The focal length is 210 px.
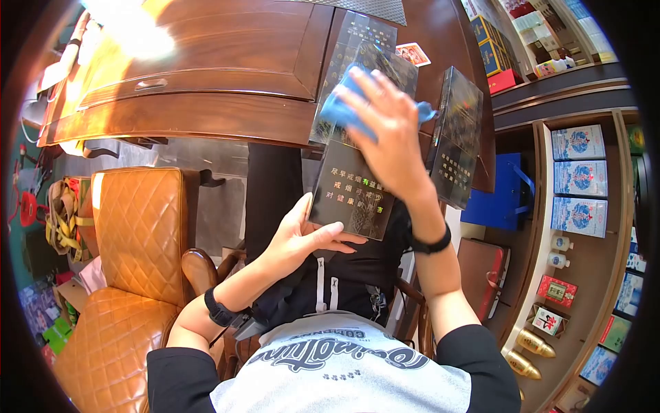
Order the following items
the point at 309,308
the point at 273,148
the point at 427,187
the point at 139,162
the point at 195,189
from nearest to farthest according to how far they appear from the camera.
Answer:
the point at 427,187
the point at 309,308
the point at 273,148
the point at 195,189
the point at 139,162

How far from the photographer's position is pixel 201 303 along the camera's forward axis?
0.816 feet

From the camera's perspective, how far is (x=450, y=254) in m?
0.266

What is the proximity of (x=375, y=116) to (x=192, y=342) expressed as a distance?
387mm

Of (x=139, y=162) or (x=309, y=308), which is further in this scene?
(x=139, y=162)

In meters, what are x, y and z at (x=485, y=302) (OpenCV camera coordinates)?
(0.743, 0.455, 0.720)

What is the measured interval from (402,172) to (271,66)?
0.253 metres

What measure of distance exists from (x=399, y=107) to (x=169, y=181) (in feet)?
1.913

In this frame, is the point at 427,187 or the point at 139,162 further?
the point at 139,162

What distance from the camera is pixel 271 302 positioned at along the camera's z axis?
0.368 m

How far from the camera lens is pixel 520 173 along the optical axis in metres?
0.581

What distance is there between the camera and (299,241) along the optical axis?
0.787 ft

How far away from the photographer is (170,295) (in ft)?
1.586

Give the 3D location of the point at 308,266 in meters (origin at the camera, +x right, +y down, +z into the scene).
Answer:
(-0.044, 0.130, 0.450)

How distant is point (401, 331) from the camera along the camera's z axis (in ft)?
3.612

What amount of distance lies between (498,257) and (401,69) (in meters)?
0.933

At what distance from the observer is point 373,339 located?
0.250 m

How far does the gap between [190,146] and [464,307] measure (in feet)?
3.954

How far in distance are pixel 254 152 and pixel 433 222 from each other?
0.345 m

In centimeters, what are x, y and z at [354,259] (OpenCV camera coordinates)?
(6.2, 12.8, 49.7)

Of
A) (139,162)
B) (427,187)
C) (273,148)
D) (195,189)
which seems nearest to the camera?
(427,187)

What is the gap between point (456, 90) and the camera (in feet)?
1.021

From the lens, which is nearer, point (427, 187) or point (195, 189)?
point (427, 187)
